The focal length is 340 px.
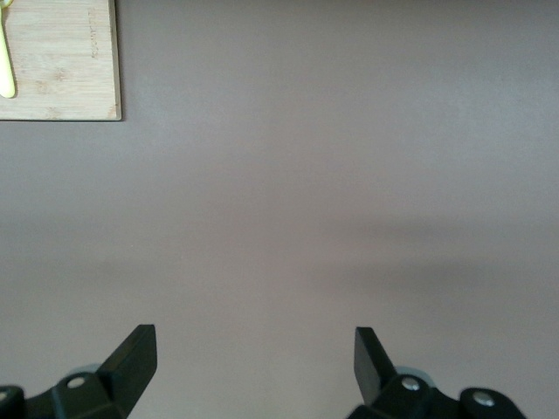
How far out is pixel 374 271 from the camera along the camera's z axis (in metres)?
0.562

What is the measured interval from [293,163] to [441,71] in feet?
0.859

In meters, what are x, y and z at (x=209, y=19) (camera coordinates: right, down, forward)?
(-0.107, -0.284, 0.497)

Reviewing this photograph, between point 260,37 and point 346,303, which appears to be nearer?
point 260,37

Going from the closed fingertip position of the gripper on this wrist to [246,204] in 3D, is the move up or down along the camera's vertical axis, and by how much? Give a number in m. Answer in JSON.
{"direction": "up", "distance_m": 0.070}

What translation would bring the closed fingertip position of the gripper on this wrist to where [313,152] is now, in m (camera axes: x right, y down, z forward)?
(0.060, -0.151, 0.365)

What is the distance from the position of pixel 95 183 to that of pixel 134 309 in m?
0.222

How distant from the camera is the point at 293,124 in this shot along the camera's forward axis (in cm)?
52.2

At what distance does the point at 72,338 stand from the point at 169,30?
1.770 ft

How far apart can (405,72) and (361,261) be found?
0.303 meters

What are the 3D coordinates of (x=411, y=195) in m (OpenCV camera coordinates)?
(0.208, -0.024, 0.539)

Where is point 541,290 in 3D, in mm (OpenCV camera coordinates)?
(437, 134, 564)

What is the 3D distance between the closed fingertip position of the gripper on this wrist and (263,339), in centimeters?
45.2

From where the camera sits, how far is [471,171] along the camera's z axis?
20.90 inches

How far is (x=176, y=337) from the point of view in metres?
0.587

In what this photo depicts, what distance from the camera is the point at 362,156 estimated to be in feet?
1.737

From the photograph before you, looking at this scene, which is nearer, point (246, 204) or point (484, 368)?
point (246, 204)

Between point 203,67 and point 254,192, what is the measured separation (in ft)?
0.670

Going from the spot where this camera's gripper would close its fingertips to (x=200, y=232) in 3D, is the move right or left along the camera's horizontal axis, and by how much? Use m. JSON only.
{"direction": "left", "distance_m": 0.122}

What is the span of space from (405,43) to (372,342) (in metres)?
0.499

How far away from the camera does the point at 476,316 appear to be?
573 mm

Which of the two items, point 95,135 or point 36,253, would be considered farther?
point 36,253

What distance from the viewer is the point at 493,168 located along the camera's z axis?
20.85 inches

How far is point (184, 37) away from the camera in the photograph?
502mm

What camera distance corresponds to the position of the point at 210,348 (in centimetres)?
58.9
